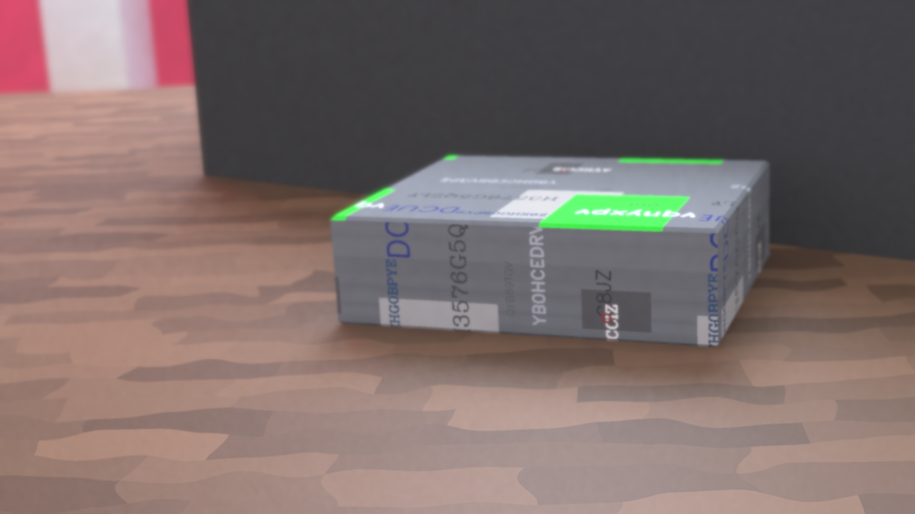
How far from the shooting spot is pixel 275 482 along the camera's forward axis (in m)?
0.22

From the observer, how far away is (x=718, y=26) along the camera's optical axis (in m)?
0.35

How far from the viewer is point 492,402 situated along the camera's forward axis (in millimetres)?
254

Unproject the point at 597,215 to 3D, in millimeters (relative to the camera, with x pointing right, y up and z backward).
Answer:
(30, 9, -288)

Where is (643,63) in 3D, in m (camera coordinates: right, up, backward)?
(0.050, 0.052, -0.368)

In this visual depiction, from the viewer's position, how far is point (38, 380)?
0.917ft

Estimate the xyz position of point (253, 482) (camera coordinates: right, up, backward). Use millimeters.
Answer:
(-34, -37, -224)

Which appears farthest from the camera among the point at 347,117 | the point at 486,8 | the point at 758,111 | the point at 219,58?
the point at 219,58

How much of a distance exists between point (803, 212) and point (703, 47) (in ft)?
0.17

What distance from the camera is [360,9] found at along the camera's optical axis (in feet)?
1.40

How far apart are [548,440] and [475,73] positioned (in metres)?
0.19

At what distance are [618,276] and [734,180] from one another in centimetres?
5.2

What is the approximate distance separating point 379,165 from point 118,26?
2999 mm

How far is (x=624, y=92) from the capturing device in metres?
0.37

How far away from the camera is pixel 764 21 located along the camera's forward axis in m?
0.34

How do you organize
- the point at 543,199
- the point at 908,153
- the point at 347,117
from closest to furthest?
the point at 543,199
the point at 908,153
the point at 347,117

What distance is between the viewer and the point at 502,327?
0.29 m

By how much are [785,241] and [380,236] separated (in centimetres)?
11.7

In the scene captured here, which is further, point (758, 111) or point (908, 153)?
point (758, 111)

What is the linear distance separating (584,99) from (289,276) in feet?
0.32

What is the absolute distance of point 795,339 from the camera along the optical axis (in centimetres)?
28.1

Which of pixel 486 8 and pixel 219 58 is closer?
pixel 486 8

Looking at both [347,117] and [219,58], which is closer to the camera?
[347,117]
